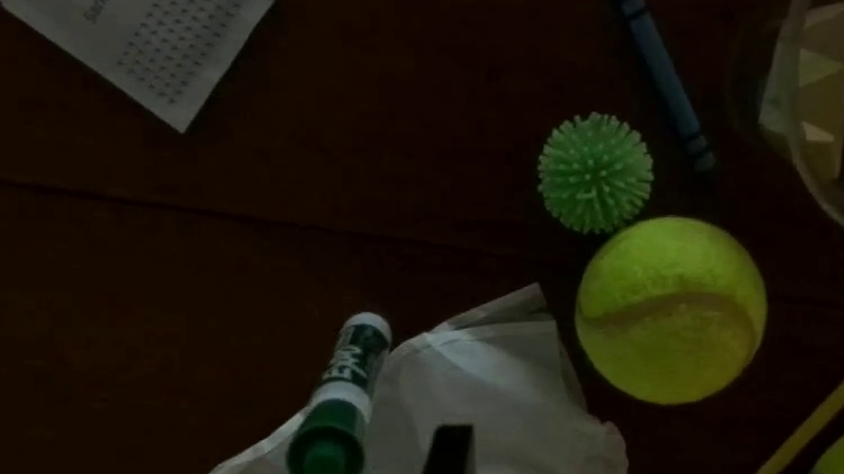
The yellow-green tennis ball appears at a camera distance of 10.1 in.
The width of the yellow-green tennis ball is 2.4 in.
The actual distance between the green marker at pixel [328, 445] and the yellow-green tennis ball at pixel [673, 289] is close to 4.6 in.
